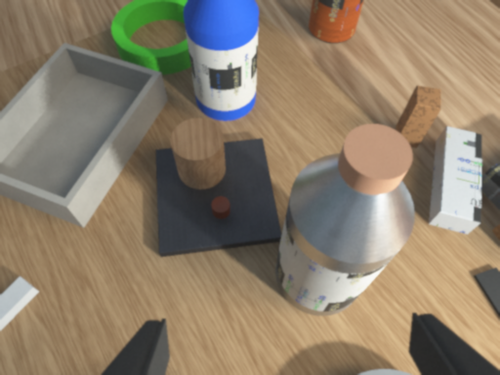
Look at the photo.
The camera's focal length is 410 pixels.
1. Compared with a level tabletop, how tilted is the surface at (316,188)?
58°.
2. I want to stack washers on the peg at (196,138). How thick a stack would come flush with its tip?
4.4 cm.
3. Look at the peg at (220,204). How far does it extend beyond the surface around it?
1.2 cm.
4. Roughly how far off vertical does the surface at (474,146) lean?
90°.
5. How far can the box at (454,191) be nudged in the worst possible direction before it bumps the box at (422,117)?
1.7 cm.
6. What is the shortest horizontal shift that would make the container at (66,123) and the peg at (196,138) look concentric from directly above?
12.3 cm.
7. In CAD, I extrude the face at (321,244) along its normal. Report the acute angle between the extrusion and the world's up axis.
58°.
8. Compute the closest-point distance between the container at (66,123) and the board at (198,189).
2.2 cm.
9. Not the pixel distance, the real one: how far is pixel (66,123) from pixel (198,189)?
14.9 cm.
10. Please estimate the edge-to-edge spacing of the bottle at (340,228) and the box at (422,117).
11.6 cm.
